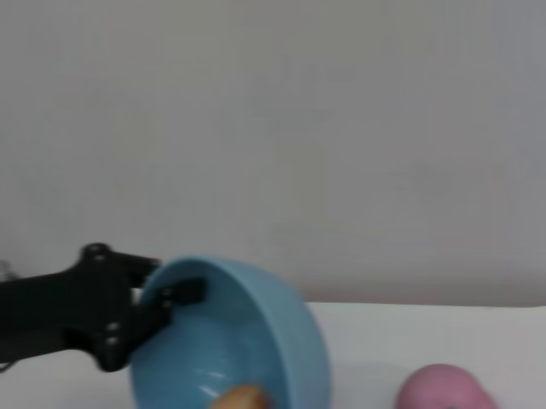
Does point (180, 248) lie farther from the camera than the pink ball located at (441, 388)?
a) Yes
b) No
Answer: a)
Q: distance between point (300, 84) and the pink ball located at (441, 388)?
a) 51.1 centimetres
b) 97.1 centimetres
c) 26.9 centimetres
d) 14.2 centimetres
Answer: c)
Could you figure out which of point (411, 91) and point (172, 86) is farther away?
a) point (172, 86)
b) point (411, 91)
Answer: a)
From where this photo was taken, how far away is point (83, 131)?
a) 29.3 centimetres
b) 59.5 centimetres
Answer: b)
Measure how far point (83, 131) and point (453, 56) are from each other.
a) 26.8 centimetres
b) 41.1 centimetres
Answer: b)
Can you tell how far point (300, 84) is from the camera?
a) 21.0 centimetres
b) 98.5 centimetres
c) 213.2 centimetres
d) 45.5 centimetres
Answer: d)
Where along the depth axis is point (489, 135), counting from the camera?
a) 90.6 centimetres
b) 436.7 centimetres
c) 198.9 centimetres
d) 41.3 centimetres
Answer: d)
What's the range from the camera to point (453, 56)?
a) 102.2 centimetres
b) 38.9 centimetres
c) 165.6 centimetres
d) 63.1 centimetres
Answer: b)
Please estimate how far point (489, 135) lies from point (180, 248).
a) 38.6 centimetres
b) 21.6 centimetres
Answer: a)
